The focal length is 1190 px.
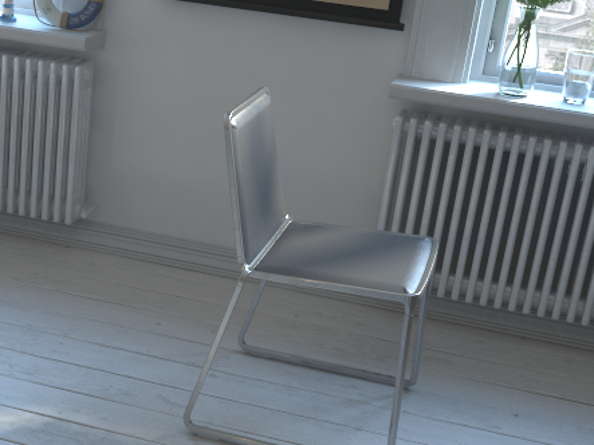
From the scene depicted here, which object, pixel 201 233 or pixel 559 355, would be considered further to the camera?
pixel 201 233

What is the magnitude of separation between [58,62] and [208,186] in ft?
2.12

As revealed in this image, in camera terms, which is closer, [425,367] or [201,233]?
[425,367]

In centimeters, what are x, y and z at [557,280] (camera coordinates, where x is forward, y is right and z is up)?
(385, 81, -19)

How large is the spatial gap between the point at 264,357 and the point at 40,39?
49.9 inches

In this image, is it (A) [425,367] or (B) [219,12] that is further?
(B) [219,12]

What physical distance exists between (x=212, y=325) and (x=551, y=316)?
3.39ft

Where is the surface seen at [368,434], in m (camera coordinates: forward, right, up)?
(3.07, 0.18, -0.54)

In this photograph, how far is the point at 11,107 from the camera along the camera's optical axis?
13.0 feet

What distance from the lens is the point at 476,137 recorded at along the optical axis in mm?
3673

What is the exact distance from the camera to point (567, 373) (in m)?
3.63

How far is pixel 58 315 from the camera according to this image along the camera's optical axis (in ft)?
11.5

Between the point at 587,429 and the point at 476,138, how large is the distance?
3.04 feet

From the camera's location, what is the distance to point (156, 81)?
394 centimetres

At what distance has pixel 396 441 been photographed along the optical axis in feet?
10.0

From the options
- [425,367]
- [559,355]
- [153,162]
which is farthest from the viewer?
[153,162]

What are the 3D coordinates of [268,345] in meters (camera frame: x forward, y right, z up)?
(3.53, -0.08, -0.36)

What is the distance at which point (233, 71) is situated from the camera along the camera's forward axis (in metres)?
3.88

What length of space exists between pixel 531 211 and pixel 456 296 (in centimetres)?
35

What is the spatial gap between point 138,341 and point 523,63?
4.50 feet

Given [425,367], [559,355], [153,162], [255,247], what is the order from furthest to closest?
[153,162] > [559,355] > [425,367] > [255,247]

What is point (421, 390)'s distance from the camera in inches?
133

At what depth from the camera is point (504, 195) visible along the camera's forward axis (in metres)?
3.67
